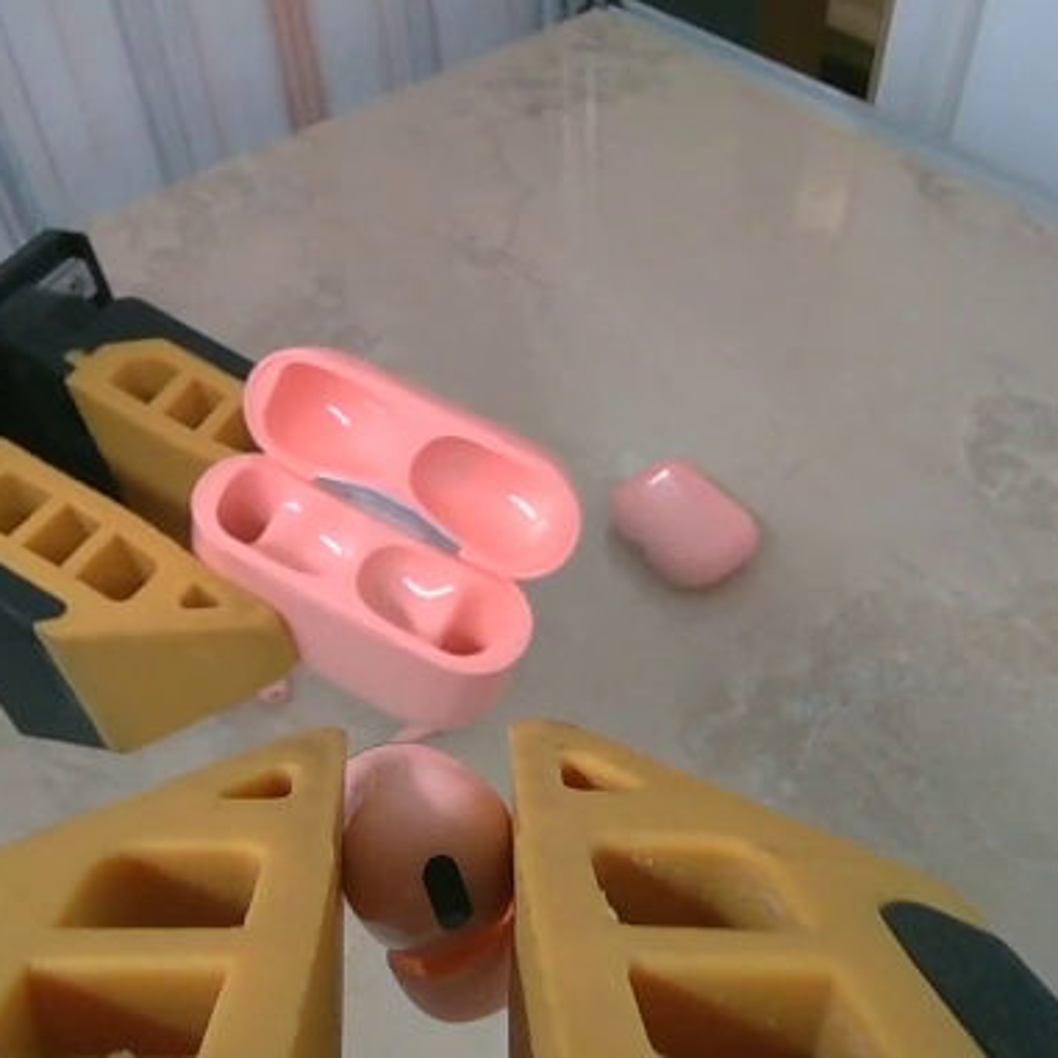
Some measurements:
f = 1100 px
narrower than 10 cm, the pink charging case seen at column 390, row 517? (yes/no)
yes
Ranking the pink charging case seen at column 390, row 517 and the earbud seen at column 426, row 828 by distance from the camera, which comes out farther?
pink charging case
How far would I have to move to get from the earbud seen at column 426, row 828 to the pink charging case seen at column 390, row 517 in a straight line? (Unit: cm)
9.8
